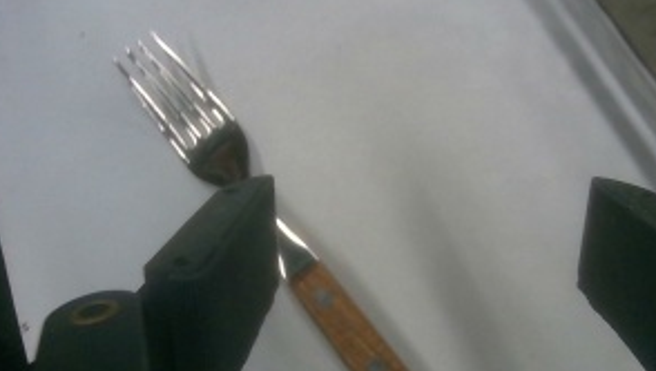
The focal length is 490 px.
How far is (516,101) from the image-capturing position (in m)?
0.174

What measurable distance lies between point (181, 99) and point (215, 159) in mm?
30

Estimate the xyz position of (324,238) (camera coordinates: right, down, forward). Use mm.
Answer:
(-1, 18, 174)

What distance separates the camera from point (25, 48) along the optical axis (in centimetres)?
21.2

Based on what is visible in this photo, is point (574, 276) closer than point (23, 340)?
Yes

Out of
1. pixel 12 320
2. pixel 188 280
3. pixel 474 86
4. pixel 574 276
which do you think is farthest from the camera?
pixel 12 320

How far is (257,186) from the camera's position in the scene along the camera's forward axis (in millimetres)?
94

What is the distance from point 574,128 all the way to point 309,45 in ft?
0.349

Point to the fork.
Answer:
(282, 242)

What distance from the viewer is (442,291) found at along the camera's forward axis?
16.3 cm

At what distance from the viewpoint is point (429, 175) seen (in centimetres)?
17.3

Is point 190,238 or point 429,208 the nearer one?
point 190,238

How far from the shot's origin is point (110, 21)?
20.9 centimetres

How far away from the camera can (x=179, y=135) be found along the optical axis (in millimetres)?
191

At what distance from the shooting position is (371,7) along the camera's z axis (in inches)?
7.60

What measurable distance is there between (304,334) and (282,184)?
5.3 centimetres

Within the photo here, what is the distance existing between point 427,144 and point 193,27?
0.107 m

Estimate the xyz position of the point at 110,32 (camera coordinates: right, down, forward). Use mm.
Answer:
(-88, -63, 208)
